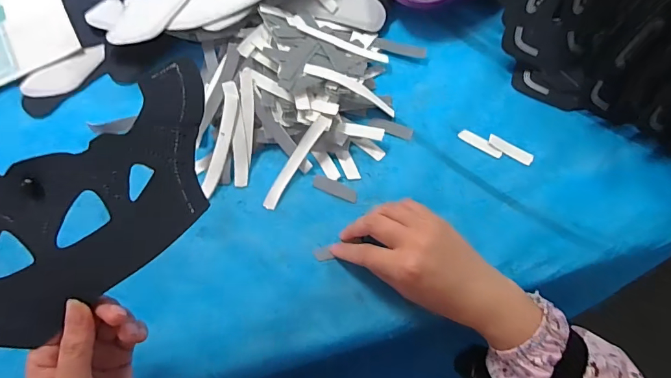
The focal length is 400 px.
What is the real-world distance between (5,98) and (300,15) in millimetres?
341

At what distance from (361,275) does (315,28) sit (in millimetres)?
273

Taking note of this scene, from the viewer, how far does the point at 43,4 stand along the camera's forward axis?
1.599ft

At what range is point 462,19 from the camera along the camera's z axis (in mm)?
459

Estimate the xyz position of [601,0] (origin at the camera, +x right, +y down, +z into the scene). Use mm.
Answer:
(260, -183, 392)

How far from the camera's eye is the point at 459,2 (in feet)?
1.492

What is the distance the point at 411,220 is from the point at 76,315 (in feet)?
0.804

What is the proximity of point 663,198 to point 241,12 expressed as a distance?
0.467 meters

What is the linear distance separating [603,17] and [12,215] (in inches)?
20.36

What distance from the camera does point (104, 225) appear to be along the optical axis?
0.826 ft

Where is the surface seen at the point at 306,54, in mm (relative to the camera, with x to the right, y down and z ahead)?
(-30, -142, 422)

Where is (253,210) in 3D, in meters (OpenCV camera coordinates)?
(-0.081, 0.021, 0.398)

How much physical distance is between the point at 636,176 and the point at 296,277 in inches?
13.65

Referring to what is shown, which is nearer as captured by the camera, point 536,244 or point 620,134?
point 536,244

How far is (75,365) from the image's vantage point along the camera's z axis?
0.814 feet

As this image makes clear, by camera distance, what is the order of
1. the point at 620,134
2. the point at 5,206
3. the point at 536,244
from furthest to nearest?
the point at 620,134
the point at 536,244
the point at 5,206

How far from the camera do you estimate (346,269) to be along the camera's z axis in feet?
1.199

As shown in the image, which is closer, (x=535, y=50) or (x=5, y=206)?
(x=5, y=206)

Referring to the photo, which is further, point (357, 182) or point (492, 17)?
point (492, 17)

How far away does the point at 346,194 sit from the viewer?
0.397 meters

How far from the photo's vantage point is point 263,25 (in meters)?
0.430

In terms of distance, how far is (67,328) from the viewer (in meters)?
0.251

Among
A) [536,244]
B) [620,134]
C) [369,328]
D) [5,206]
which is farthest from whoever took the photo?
[620,134]
